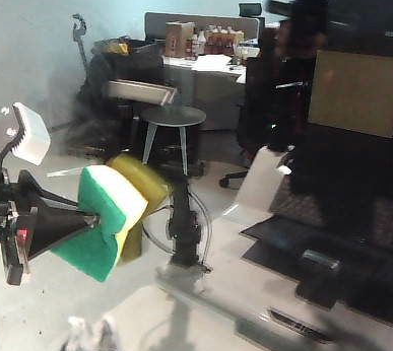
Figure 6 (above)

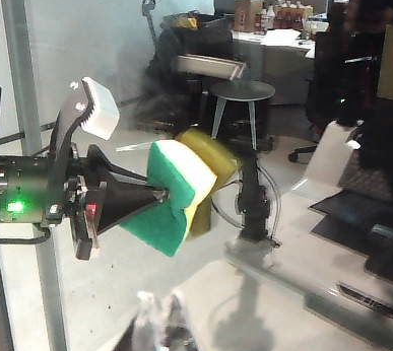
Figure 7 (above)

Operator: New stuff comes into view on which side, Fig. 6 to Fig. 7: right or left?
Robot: left
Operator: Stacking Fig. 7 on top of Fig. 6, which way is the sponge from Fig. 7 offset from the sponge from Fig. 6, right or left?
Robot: right
